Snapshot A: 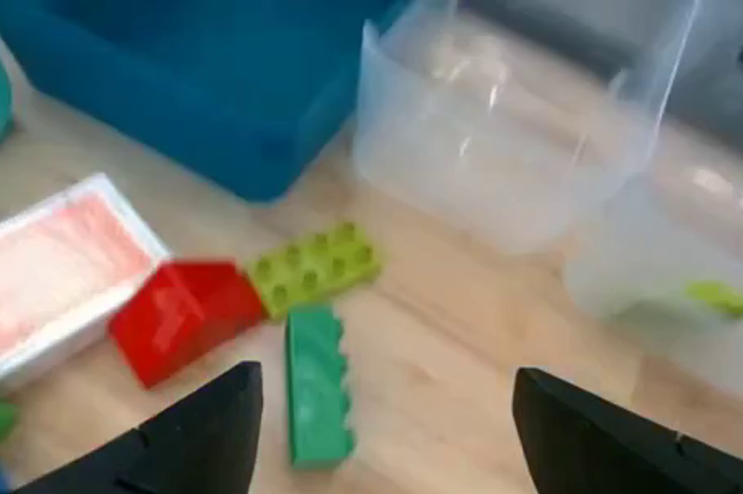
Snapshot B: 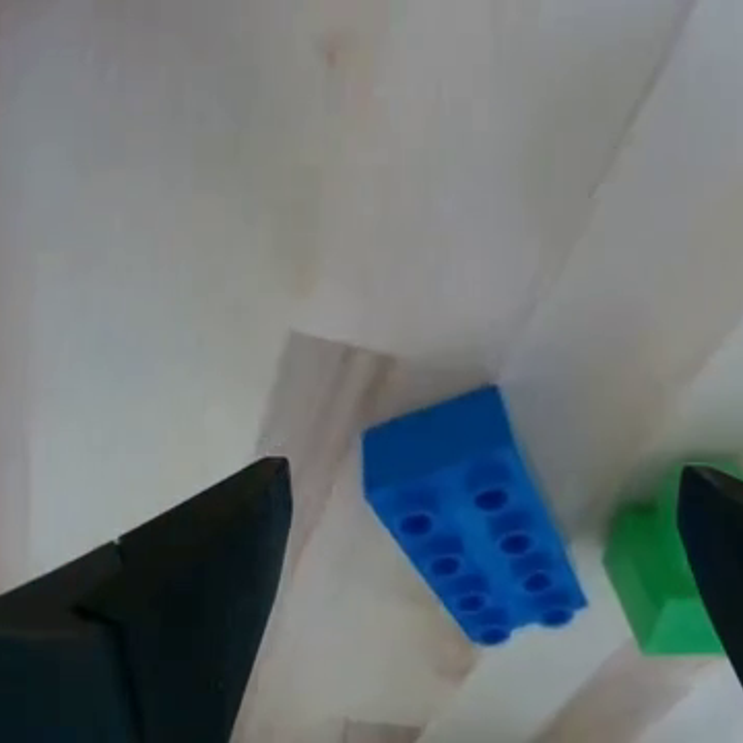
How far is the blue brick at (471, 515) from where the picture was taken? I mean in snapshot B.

5.5 inches

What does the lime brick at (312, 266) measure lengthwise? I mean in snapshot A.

2.4 inches

